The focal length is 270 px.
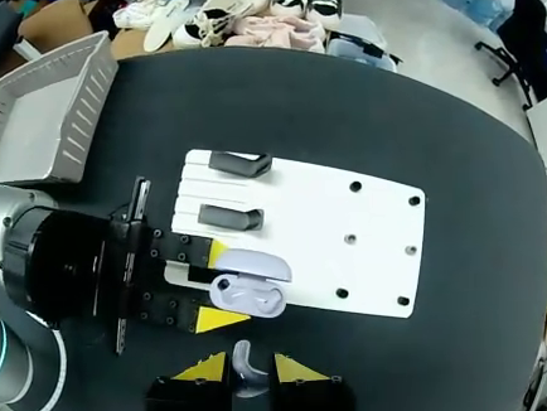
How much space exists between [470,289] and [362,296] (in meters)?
0.18

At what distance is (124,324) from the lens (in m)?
0.16

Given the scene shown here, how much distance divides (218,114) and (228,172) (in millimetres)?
97

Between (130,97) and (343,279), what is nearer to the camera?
(343,279)

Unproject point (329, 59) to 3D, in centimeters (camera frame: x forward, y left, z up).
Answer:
(35.6, -8.7, 22.4)

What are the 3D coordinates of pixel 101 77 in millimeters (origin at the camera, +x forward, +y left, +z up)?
(311, 250, 211)

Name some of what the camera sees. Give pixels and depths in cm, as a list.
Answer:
- single lavender case (248, 298): 15.8 cm

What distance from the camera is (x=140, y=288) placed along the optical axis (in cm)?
16.2

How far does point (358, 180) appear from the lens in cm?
30.4

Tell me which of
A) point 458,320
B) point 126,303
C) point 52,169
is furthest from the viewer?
point 458,320

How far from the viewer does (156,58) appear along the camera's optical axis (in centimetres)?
35.6

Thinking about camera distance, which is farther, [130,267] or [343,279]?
[343,279]

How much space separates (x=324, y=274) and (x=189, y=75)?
328 mm

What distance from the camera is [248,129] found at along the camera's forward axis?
32.5cm

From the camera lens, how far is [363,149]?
323 mm

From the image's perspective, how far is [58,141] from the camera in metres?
0.24

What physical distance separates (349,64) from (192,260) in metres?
0.36

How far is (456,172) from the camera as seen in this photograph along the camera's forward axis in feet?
1.06
